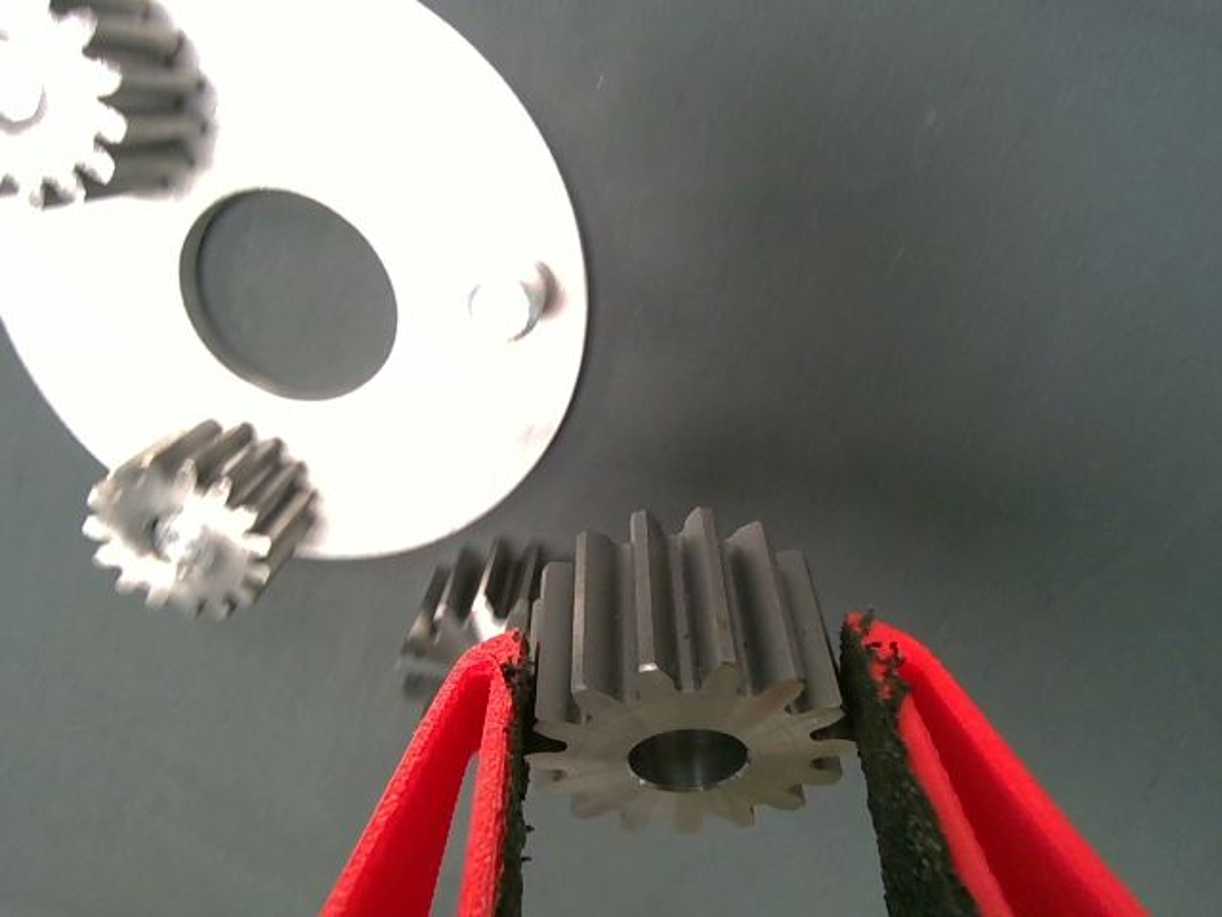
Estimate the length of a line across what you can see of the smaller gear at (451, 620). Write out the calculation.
Physical size: about 4.5 cm
Edge pixels: (399, 661), (540, 552)
Size in the image = sqrt((540 - 399)^2 + (661 - 552)^2) = 178 px
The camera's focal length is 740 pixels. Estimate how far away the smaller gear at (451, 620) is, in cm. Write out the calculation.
Depth = focal length * physical size / size in the image = 740 * 4.5 / 178 = 18.7 cm
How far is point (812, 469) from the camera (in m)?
0.194
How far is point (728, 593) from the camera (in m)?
0.090
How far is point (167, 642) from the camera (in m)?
0.219
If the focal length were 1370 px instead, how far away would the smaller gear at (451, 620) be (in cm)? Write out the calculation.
Depth = focal length * physical size / size in the image = 1370 * 4.5 / 178 = 34.6 cm
